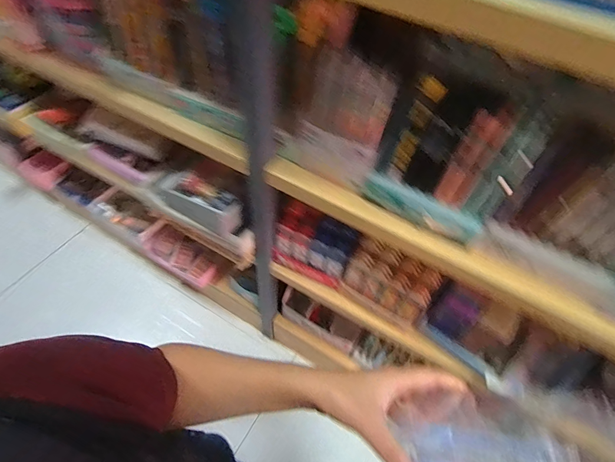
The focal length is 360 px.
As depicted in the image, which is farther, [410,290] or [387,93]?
[410,290]

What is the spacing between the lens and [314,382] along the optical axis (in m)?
0.341

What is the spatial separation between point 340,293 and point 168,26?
0.478 metres

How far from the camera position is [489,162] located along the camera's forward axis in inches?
13.88

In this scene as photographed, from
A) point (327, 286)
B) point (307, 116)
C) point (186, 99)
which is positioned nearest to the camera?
point (307, 116)

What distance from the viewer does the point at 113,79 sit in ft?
1.861

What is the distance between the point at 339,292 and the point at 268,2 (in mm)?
453

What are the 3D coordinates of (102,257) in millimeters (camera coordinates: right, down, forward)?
(-650, 83, 1130)

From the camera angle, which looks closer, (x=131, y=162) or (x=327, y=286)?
(x=327, y=286)

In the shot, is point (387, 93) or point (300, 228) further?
point (300, 228)

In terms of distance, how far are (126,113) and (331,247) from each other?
42.1cm

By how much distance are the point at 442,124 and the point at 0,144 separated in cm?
132.0

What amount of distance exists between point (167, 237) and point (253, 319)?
1.071 feet

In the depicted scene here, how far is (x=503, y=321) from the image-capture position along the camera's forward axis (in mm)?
508

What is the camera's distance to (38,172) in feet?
3.662

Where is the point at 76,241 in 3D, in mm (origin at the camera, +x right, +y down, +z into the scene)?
(-751, 33, 1158)

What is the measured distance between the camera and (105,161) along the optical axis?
82.8 centimetres

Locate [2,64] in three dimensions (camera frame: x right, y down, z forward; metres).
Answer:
(-0.754, -0.411, 0.880)

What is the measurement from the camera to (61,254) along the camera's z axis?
1.140 metres

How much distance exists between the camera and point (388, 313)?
1.951ft

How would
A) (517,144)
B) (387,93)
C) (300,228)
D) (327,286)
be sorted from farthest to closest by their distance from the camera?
(327,286), (300,228), (387,93), (517,144)

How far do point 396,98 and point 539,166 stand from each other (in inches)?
6.00

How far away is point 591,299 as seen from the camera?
0.374 meters
